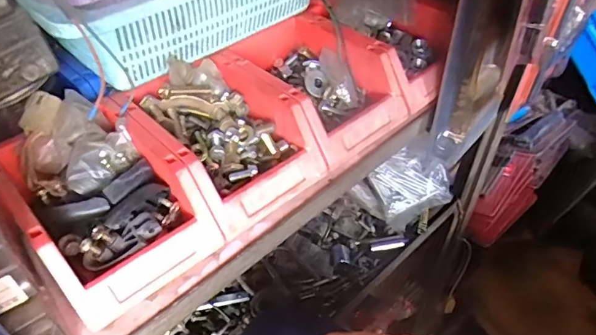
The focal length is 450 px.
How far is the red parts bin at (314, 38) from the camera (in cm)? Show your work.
Endpoints: (283, 21), (384, 139)
Actual size ≈ 14.7 cm
Apparent size = √((384 - 283)² + (139 - 21)²) = 155 px
Distance from the camera = focal length · actual size / apparent size = 450 · 14.7 / 155 = 42.7 cm
